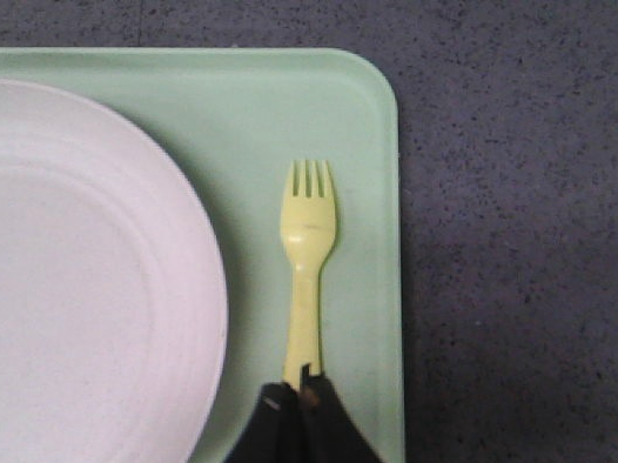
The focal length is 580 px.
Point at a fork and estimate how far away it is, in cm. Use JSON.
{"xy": [309, 216], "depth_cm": 26.3}
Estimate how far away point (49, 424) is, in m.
0.247
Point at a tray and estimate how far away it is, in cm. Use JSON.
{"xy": [234, 112], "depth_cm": 28.3}
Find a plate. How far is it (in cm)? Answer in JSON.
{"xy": [72, 304], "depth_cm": 26.0}
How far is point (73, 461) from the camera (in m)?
0.244
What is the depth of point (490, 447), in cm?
24.1
